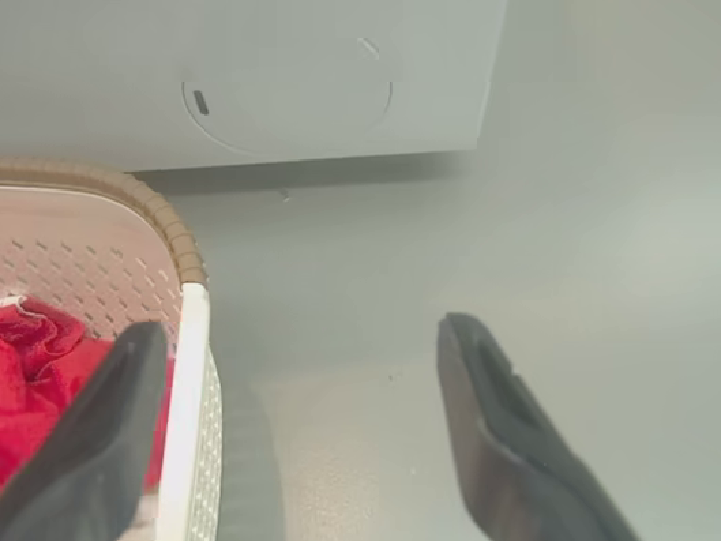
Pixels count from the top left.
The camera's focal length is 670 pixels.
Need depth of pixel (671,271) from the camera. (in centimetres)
Depth: 37.2 cm.

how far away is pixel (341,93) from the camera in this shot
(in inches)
Pixel (341,93) sits about 12.9 in away.

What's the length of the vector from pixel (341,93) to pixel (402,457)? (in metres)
Roughly 0.178 m.

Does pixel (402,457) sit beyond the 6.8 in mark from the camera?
yes

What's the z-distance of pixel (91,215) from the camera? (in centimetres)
The depth is 26.0 cm.

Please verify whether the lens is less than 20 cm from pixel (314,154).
no

